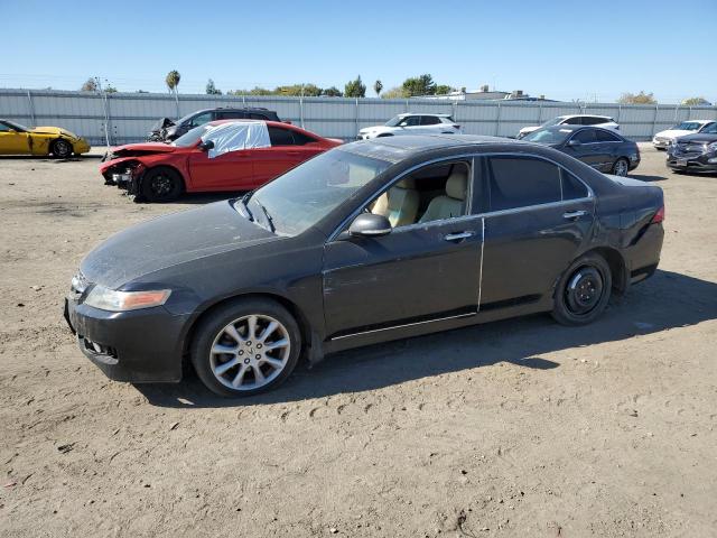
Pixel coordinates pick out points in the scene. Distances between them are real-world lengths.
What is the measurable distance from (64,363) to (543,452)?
11.1ft

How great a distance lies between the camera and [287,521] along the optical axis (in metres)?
2.70

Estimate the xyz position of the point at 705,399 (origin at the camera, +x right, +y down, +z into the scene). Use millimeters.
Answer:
(2352, 885, 3865)

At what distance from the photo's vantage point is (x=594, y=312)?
5086 millimetres

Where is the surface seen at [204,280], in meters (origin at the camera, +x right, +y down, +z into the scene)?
(-0.96, 0.07, 3.54)

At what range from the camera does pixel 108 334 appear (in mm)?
3467

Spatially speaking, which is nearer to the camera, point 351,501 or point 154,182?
point 351,501

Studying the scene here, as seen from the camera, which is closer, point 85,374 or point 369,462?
point 369,462

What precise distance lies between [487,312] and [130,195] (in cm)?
930

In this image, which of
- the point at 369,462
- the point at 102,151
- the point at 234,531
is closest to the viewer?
the point at 234,531

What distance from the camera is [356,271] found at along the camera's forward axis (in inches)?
152

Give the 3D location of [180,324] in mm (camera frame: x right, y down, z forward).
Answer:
(-1093, 341, 3506)

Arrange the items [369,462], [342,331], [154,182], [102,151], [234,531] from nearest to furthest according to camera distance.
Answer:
[234,531]
[369,462]
[342,331]
[154,182]
[102,151]

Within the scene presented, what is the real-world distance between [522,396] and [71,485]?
109 inches

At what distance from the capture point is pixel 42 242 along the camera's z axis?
770 centimetres

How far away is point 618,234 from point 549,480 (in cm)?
273

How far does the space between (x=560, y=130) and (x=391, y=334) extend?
41.3ft

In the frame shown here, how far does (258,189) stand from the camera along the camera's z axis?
16.7 ft

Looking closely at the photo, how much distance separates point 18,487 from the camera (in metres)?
2.90

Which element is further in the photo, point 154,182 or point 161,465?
point 154,182

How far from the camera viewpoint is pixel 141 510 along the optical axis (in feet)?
9.04

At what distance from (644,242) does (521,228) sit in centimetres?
151

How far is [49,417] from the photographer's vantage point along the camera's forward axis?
11.6ft
